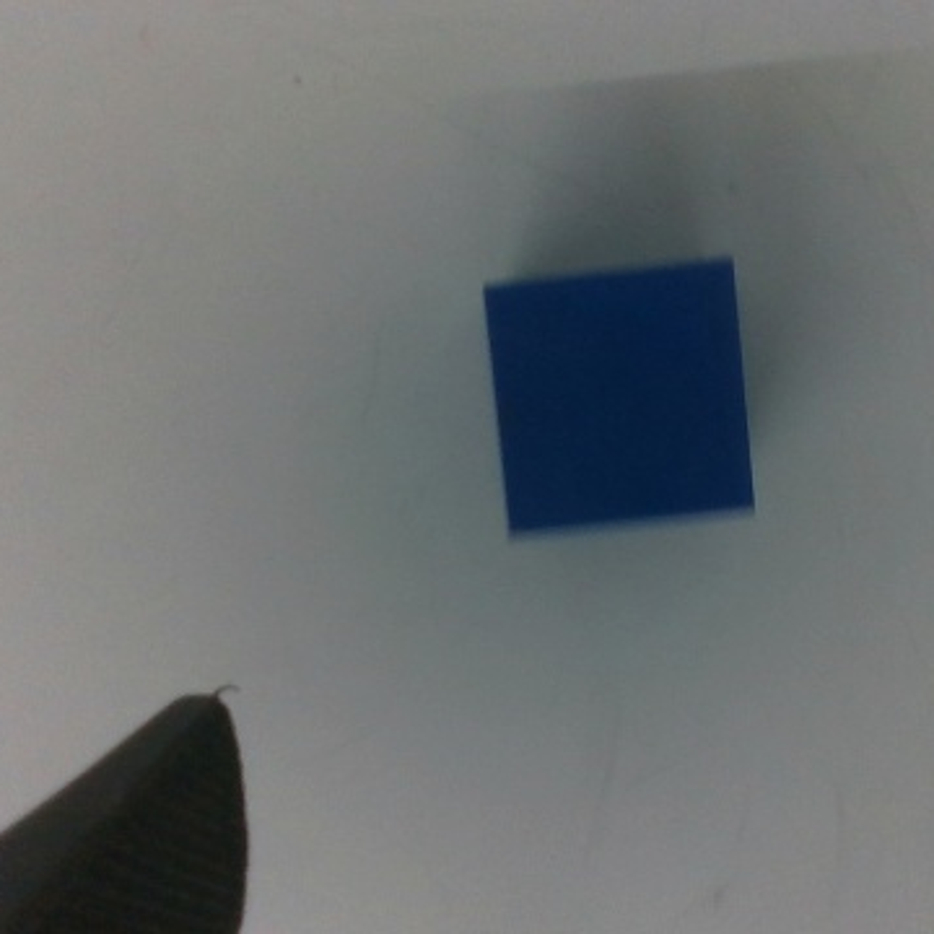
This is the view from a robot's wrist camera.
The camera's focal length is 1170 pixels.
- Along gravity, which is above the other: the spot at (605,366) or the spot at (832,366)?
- the spot at (605,366)
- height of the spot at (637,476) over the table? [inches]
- 1.8 inches
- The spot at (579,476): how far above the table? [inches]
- 1.8 inches
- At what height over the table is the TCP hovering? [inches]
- 6.5 inches
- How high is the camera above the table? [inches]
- 11.0 inches
